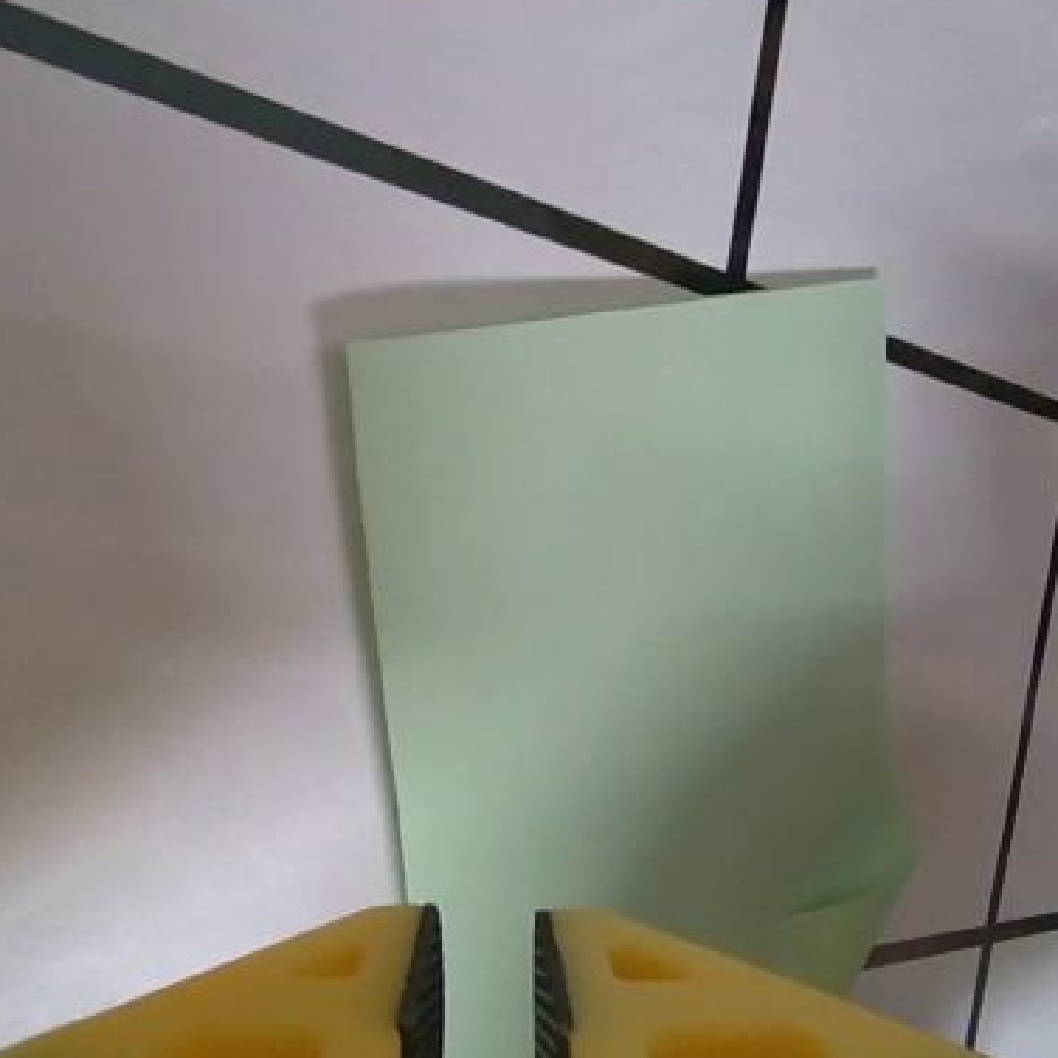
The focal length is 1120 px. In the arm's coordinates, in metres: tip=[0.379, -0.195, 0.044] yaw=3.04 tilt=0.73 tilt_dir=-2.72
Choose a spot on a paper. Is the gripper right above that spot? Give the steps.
Paper: pixel (637, 606)
Spot straight below the gripper: (294, 836)
Offset right in the picture ≈ 0.050 m
Offset up in the picture ≈ 0.020 m
Picture right, in the arm's axes = (cos(yaw), sin(yaw)) = (cos(3.04), sin(3.04)) = (-0.995, 0.101)
Picture up, in the arm's axes = (-sin(yaw), cos(yaw)) = (-0.101, -0.995)
Move = offset right × picture right + offset up × picture up = 0.050 × (-0.995, 0.101) + 0.020 × (-0.101, -0.995) = (-0.052, -0.015) m
Goal = tip + move = (0.379, -0.195) + (-0.052, -0.015) = (0.327, -0.210) m
Distance to move = √((-0.052)² + (-0.015)²) = 0.054 m
Lined up (within 0.02 m)? 0.054 ≥ 0.02, so no
